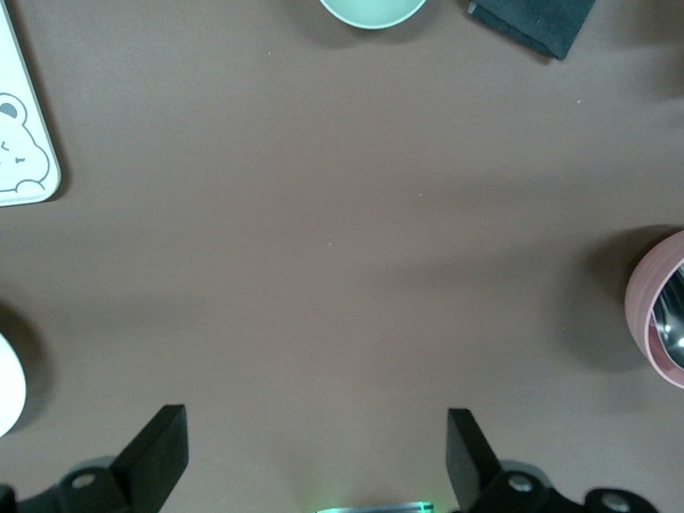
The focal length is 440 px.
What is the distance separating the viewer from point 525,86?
1.535 feet

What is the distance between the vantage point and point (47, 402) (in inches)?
22.76

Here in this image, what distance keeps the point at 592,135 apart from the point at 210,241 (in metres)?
0.45

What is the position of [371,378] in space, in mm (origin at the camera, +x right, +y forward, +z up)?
(39, 580, -161)

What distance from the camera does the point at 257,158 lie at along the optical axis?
19.09 inches

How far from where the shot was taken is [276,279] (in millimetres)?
532

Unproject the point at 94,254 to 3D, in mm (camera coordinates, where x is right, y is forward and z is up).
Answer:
(-288, 515, 3)

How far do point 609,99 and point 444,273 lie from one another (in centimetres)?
26.2

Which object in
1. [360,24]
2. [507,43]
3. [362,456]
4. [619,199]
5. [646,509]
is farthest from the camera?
[362,456]

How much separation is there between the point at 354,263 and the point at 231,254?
0.476 feet

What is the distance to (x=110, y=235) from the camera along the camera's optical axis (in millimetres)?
509

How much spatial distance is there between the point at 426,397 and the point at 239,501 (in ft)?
1.04

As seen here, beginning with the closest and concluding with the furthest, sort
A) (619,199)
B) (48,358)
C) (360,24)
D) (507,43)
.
(360,24) < (507,43) < (619,199) < (48,358)

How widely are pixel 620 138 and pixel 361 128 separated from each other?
0.29 metres

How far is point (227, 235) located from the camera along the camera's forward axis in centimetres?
51.2

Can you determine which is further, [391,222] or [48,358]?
[48,358]

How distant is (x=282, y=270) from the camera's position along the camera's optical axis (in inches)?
20.78

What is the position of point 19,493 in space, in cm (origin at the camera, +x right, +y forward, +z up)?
(-45.1, 62.2, -33.2)

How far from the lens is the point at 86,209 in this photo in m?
0.50

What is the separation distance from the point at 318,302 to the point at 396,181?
17.4 cm

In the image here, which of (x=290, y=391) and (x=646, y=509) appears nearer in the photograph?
(x=646, y=509)

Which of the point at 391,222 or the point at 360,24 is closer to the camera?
the point at 360,24

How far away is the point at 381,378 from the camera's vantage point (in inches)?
22.87
